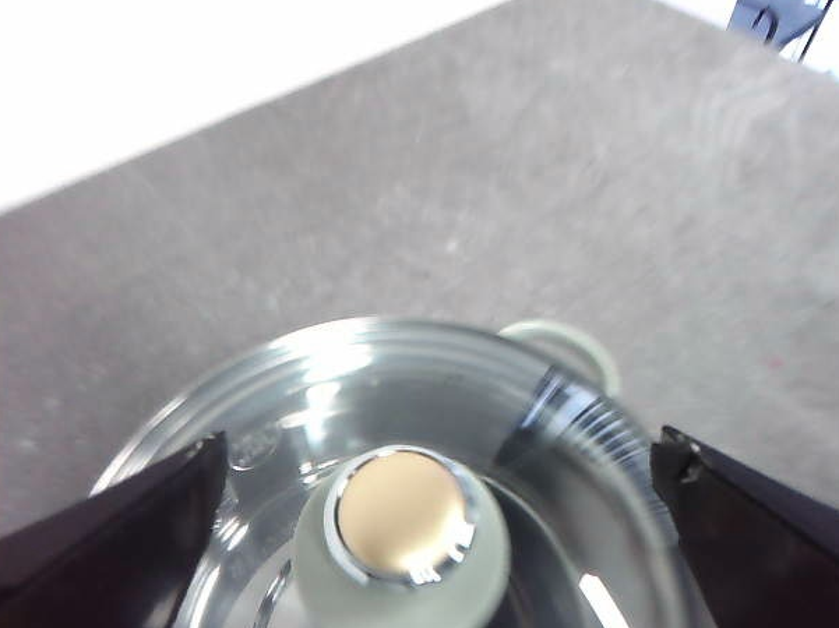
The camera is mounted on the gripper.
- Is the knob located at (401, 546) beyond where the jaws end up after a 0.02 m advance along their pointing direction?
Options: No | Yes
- Yes
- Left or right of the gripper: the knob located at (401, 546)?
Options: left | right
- left
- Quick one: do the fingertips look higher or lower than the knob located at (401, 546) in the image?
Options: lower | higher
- higher
